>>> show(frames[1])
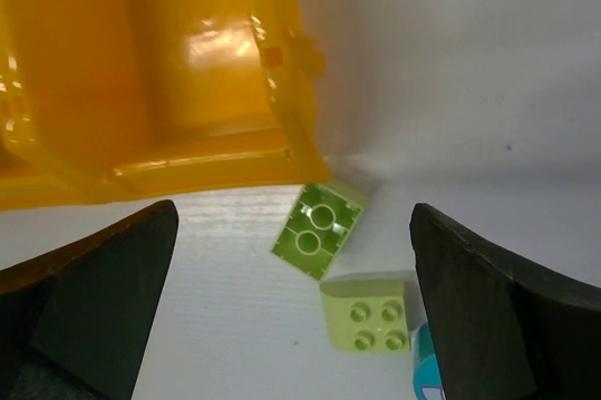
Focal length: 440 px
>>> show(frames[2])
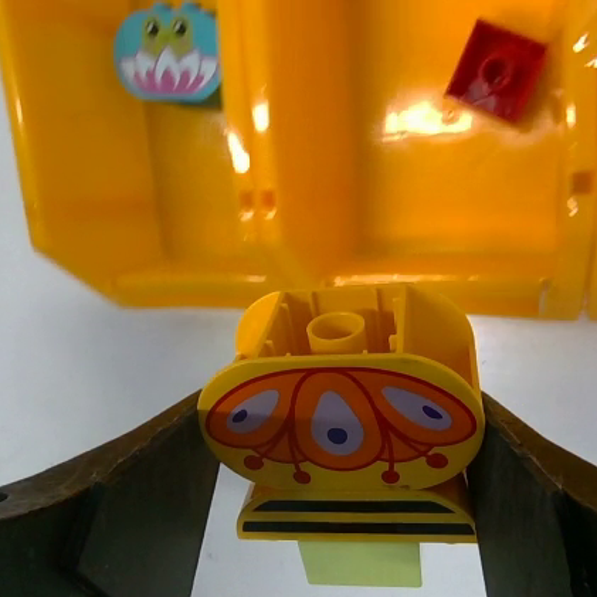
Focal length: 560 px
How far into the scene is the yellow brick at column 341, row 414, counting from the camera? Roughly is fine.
12cm
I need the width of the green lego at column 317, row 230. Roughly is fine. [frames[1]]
3cm
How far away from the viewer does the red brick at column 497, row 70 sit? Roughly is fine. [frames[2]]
22cm
